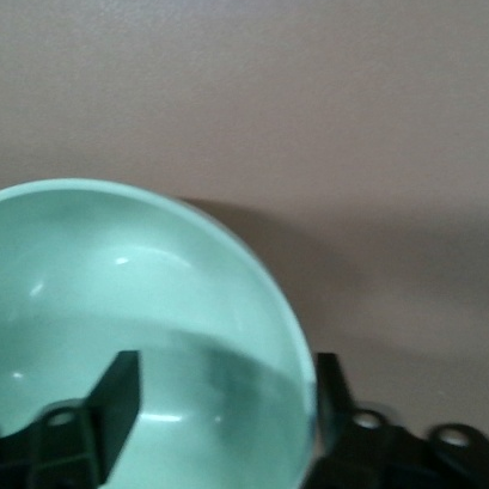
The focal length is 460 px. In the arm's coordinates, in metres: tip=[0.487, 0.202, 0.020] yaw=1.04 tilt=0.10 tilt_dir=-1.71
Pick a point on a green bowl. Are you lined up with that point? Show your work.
Green bowl: pixel (55, 276)
Where the gripper would land: (236, 355)
Gap right in the picture ≈ -0.068 m
Gap up in the picture ≈ 0.032 m
Picture right, in the arm's axes = (cos(yaw), sin(yaw)) = (cos(1.04), sin(1.04)) = (0.506, 0.862)
Picture up, in the arm's axes = (-sin(yaw), cos(yaw)) = (-0.862, 0.506)
Move = gap right × picture right + gap up × picture up = -0.068 × (0.506, 0.862) + 0.032 × (-0.862, 0.506) = (-0.062, -0.042) m
Goal = tip + move = (0.487, 0.202) + (-0.062, -0.042) = (0.425, 0.160) m
Length of the move = √((-0.062)² + (-0.042)²) = 0.075 m
Lined up (within 0.02 m)? 0.075 ≥ 0.02, so no
